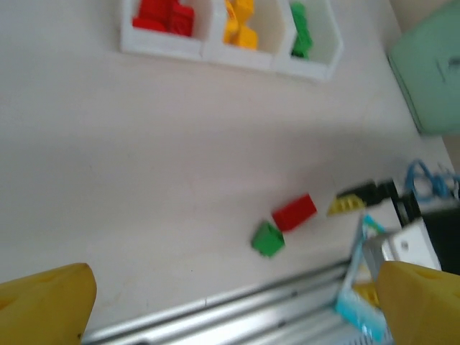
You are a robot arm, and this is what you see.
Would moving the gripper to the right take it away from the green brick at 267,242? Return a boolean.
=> false
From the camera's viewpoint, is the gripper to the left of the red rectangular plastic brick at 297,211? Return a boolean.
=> true
